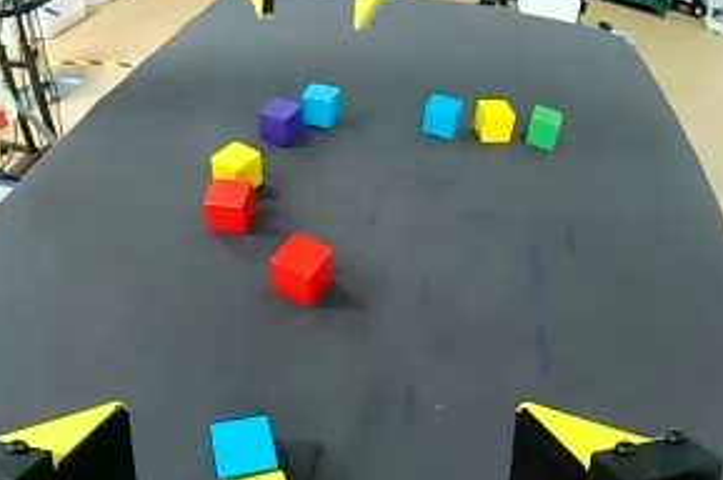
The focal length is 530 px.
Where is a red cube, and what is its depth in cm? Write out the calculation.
Position in the image: (306, 263)
Endpoints: (272, 260), (332, 279)
Size in the image = sqrt((332 - 272)**2 + (279 - 260)**2) = 63 px
Actual size ~ 4.1 cm
Depth = focal length * actual size / size in the image = 530 * 4.1 / 63 = 34.5 cm
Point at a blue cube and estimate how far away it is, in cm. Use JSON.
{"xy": [243, 443], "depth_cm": 24.4}
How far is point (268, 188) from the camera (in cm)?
43.8
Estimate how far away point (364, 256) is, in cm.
38.5
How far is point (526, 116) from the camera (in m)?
0.539
